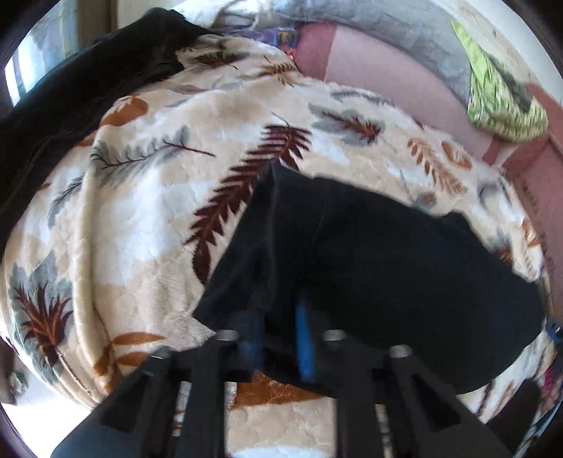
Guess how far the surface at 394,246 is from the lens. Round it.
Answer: About 7 inches
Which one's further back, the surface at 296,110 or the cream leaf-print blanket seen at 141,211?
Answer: The surface at 296,110
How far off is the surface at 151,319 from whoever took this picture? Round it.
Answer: About 5 inches
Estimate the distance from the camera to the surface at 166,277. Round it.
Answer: About 5 inches
